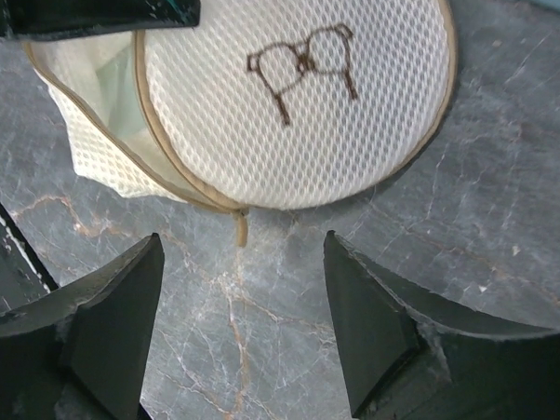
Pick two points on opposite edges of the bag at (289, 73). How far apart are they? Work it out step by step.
Physical size: about 21.6 cm
Edge pixels: (75, 170), (446, 3)
Size in pixels = sqrt((446 - 75)^2 + (170 - 3)^2) = 407 px
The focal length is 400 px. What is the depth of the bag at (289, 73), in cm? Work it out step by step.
Depth = focal length * physical size / size in pixels = 400 * 21.6 / 407 = 21.2 cm
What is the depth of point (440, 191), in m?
0.211
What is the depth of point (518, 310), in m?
0.190
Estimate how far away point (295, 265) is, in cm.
23.5
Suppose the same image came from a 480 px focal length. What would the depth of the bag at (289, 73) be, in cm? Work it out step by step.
Depth = focal length * physical size / size in pixels = 480 * 21.6 / 407 = 25.5 cm
